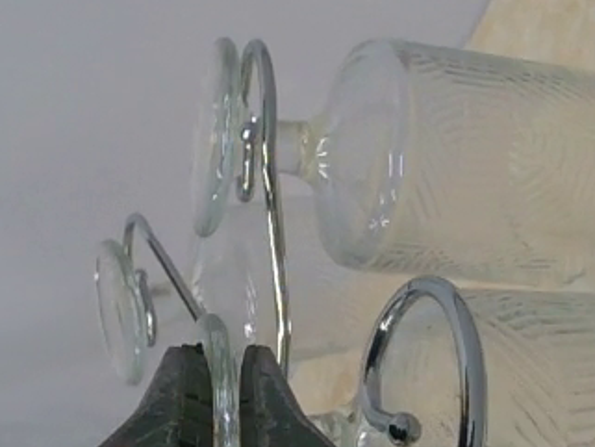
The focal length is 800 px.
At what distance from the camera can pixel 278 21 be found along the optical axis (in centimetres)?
60.9

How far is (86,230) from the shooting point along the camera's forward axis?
27.51 inches

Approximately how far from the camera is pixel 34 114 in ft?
1.974

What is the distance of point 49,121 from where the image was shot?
1.998 ft

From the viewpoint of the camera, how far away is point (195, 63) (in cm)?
61.4

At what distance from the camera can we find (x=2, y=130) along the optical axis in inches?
23.78

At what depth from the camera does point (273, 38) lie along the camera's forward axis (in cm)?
61.8

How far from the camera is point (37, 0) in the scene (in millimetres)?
541

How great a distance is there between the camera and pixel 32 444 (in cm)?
89.5
